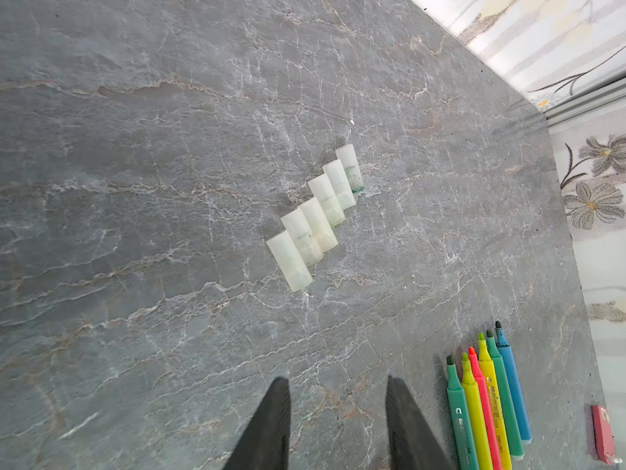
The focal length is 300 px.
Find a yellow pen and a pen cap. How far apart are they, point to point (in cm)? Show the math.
Yellow pen: pixel (486, 363), depth ≈ 31.3 cm
Pen cap: pixel (280, 244), depth ≈ 19.1 cm
Gap across the image ≈ 22.4 cm
Depth gap = 31.3 - 19.1 = 12.2 cm
Total distance = sqrt(gap across the image^2 + depth gap^2) = sqrt(22.4^2 + 12.2^2) = 25.5 cm
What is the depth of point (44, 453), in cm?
12.0
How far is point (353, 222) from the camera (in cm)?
25.0
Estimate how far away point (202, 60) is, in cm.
19.4
